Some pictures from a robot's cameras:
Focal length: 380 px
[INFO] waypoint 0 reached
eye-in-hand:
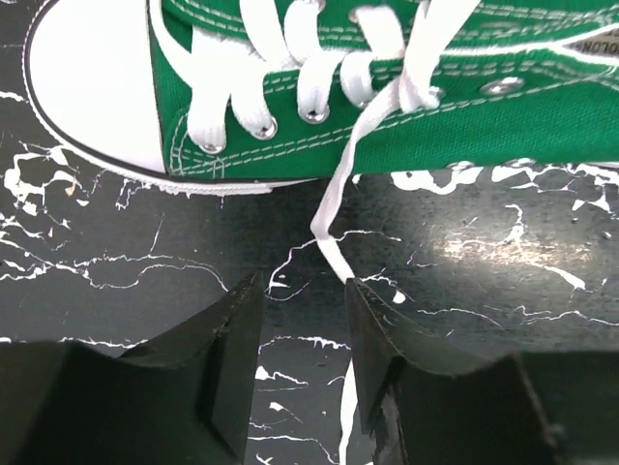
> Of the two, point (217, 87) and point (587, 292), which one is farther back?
point (587, 292)
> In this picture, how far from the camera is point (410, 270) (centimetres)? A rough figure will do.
17
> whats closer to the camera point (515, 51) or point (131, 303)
point (515, 51)
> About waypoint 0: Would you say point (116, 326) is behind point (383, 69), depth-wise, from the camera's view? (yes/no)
Yes
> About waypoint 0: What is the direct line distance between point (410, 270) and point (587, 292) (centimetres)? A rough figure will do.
8
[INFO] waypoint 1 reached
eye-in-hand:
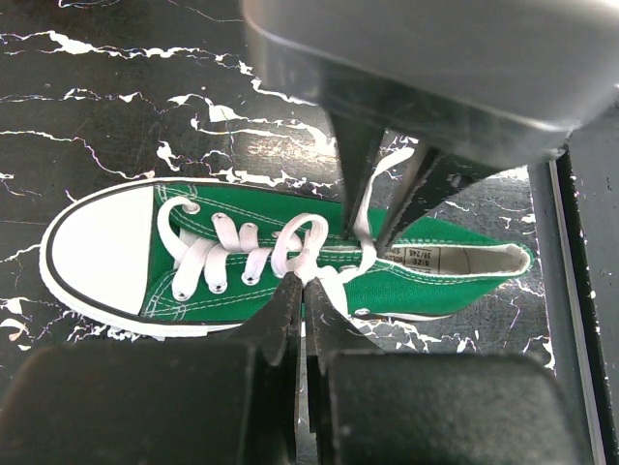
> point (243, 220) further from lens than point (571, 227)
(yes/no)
No
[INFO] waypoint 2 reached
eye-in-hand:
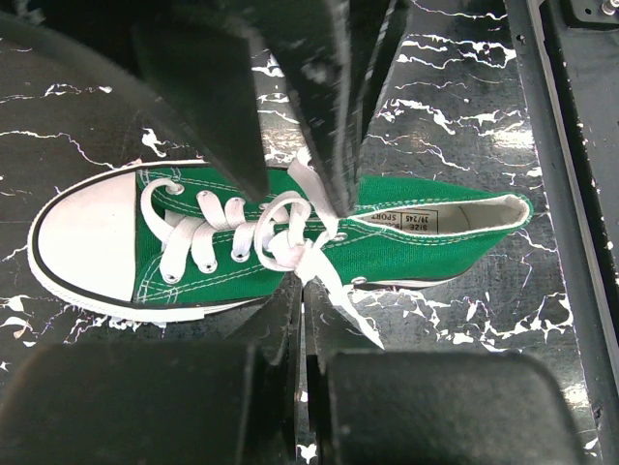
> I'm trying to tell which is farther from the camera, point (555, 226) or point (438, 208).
point (555, 226)
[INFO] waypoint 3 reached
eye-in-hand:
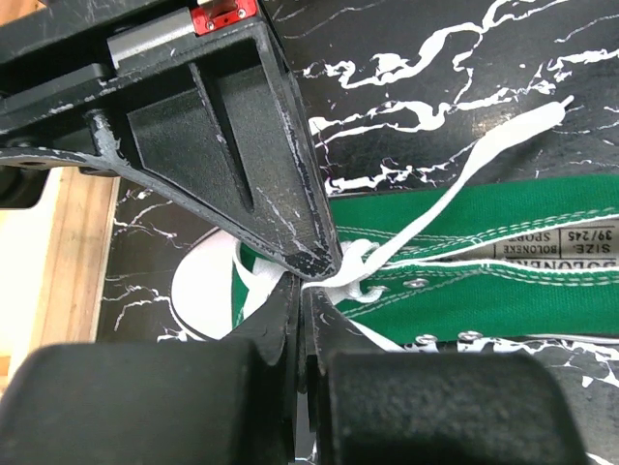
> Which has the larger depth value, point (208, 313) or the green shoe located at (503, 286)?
point (208, 313)
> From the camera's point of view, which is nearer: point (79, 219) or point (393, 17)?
point (393, 17)
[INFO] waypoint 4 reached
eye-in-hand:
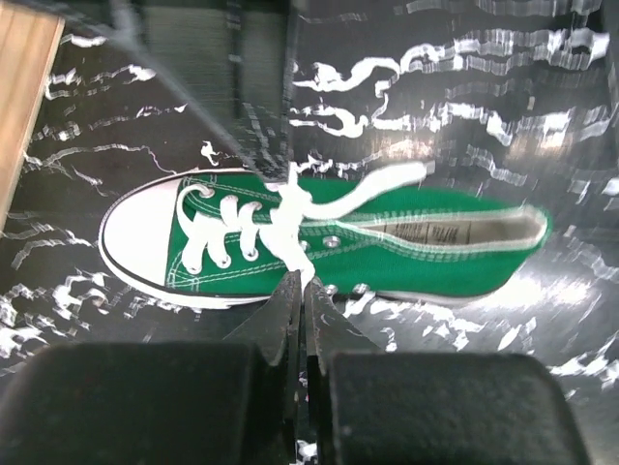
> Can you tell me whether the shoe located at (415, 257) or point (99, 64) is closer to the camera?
shoe located at (415, 257)
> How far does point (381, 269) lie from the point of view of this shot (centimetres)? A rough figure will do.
20
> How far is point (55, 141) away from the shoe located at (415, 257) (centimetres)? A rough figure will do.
31
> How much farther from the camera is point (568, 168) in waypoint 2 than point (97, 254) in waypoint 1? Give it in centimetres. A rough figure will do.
11
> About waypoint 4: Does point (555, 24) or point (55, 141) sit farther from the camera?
point (55, 141)
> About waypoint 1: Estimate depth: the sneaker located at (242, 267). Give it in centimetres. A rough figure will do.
20
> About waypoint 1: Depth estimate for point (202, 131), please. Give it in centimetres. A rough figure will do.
26
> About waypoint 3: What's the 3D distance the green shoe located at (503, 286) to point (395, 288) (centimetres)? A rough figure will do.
4
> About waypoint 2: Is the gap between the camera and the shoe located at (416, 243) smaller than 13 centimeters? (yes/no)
No
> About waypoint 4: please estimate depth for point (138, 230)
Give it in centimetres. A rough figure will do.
23
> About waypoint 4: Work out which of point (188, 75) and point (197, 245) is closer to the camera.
point (188, 75)
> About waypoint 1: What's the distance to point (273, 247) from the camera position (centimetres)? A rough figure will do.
19
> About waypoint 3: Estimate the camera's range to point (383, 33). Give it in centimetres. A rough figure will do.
25
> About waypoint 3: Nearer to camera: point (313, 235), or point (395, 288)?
point (313, 235)
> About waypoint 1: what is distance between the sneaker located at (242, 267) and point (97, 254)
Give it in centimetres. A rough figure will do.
7
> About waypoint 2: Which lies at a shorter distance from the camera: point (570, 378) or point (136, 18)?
point (136, 18)
